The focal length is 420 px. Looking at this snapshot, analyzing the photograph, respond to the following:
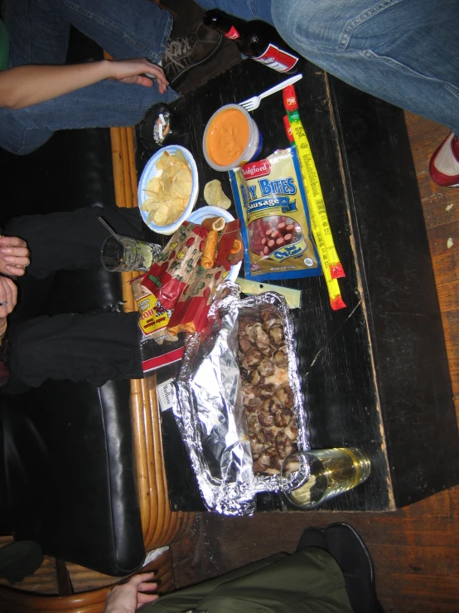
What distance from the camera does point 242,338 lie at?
4.12ft

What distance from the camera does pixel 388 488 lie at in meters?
1.04

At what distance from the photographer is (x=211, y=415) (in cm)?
128

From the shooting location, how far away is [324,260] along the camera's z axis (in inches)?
43.7

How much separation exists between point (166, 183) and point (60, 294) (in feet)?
2.52

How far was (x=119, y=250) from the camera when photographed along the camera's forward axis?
1.41 meters

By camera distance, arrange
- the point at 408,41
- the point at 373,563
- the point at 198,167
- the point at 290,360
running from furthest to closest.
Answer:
the point at 373,563 → the point at 198,167 → the point at 290,360 → the point at 408,41

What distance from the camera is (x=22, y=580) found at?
1.94 m

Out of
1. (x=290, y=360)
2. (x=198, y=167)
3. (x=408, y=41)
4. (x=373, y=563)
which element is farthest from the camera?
(x=373, y=563)

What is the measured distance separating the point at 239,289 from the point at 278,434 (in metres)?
0.44

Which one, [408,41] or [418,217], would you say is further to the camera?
[418,217]

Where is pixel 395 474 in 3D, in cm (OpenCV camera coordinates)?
(42, 42, 105)

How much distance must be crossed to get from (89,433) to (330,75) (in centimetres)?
149

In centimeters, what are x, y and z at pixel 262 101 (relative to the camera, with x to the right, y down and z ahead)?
(10, -63, 127)

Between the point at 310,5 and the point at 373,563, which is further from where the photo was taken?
the point at 373,563

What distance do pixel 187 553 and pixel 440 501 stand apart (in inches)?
51.8

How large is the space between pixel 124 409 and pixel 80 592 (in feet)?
2.76

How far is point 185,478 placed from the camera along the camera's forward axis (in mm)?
1423

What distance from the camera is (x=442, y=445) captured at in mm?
1237

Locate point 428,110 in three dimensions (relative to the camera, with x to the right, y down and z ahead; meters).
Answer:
(0.46, -0.46, 0.97)

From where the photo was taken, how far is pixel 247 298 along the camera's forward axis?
125cm

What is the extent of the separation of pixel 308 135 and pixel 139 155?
2.59 ft

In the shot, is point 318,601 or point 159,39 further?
point 159,39
